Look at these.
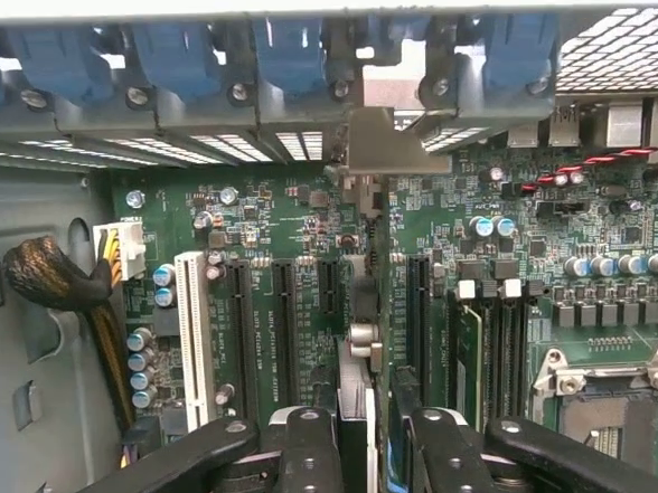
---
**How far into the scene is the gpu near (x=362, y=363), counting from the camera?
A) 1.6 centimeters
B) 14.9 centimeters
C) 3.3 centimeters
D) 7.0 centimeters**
B

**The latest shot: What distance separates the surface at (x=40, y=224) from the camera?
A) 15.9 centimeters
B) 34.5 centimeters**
A

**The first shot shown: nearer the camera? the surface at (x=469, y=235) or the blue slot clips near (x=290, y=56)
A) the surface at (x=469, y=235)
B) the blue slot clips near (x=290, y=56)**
B

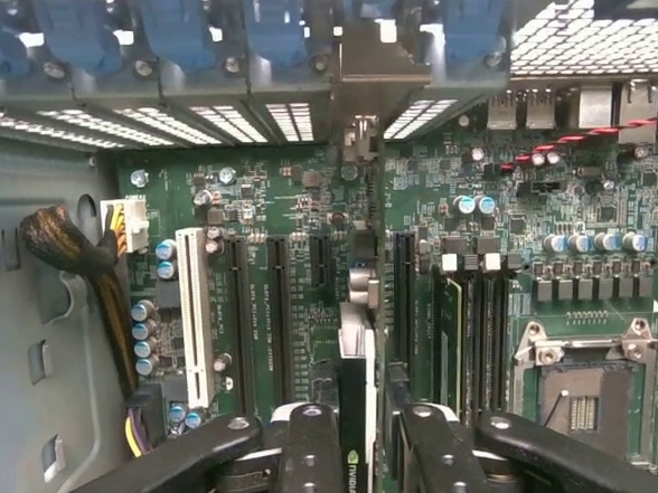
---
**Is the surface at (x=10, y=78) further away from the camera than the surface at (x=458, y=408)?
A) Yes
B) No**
B

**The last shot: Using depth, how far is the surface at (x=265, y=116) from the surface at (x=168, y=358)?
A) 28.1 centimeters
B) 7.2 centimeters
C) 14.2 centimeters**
C

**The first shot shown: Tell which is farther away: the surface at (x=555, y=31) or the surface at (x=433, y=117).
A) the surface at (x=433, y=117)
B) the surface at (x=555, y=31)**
A

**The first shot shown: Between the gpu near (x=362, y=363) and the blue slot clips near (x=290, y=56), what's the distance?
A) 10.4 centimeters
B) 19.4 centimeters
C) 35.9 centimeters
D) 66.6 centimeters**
A

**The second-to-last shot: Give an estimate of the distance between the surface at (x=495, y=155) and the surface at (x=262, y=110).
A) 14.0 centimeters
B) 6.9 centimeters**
A

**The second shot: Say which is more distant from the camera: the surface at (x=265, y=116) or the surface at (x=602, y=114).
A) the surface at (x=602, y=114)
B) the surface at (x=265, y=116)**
A

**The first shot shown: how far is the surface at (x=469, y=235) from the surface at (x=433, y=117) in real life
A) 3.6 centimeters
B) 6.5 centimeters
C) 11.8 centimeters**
C

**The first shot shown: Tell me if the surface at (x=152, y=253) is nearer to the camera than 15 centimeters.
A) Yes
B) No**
B

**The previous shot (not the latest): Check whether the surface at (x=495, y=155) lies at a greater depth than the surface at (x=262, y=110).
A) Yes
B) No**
A

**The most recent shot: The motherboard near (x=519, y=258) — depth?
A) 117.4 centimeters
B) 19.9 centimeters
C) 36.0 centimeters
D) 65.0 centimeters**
B

